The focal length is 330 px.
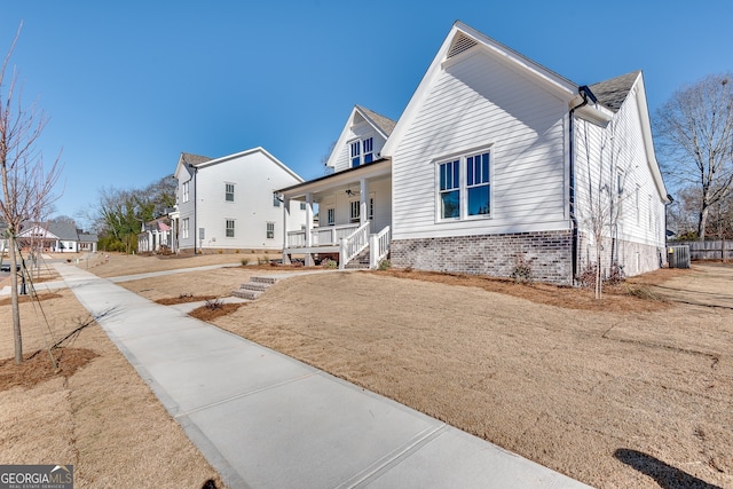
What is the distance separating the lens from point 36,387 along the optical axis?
3625 millimetres

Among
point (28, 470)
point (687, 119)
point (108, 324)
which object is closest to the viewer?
point (28, 470)

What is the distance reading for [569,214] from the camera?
8.50 m

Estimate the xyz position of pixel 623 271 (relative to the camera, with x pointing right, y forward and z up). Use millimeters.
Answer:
(8829, 11281, -944)

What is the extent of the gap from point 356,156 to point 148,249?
36941mm

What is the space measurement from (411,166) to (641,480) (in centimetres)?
1109

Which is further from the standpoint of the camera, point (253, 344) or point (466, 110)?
point (466, 110)

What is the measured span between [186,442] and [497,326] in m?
4.55

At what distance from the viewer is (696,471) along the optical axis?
2.10 m

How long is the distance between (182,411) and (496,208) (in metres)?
9.21

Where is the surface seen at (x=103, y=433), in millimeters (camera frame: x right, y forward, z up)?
(-2158, 2697, -1552)

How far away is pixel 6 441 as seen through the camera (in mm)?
2621

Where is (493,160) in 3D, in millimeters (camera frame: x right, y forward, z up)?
(3837, 9961, 2535)

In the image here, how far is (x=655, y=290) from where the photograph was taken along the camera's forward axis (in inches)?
344

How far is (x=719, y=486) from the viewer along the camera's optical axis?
198 centimetres

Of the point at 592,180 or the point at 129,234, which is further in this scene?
the point at 129,234

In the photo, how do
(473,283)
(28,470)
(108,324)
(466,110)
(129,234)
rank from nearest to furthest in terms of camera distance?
(28,470) → (108,324) → (473,283) → (466,110) → (129,234)

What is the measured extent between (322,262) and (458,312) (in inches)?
439

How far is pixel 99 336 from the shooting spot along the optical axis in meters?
5.96

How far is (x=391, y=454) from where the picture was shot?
7.82ft

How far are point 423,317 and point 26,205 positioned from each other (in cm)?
612

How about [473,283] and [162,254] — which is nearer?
[473,283]

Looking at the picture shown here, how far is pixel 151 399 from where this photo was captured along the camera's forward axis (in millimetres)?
3354
